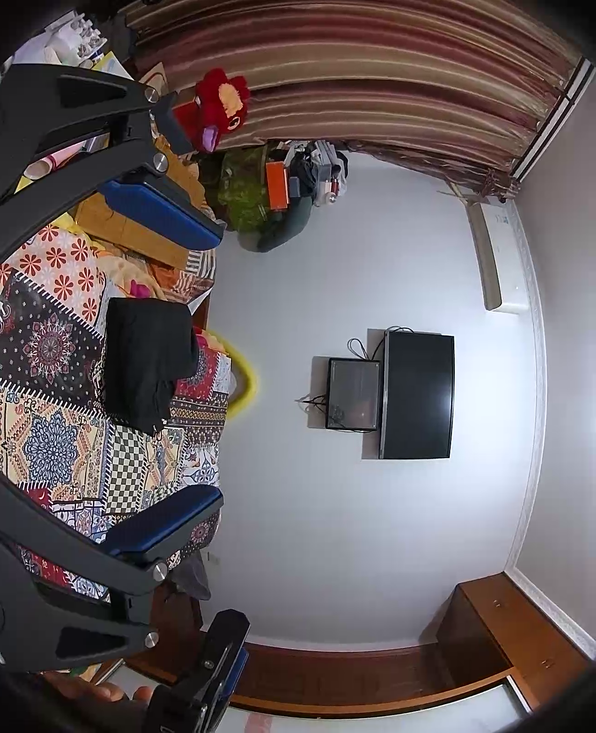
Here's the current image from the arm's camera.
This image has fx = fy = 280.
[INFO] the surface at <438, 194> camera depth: 161 centimeters
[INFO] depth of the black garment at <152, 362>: 49 centimeters
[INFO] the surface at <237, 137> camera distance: 116 centimeters
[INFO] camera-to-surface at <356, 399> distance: 149 centimeters
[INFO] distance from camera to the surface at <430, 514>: 144 centimeters
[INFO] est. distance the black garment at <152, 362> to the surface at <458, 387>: 159 centimeters
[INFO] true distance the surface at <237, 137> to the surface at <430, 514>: 252 centimeters
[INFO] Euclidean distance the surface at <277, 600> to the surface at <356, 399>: 157 centimeters
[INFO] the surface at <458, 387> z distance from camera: 150 centimeters
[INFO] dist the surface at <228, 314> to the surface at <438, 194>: 175 centimeters
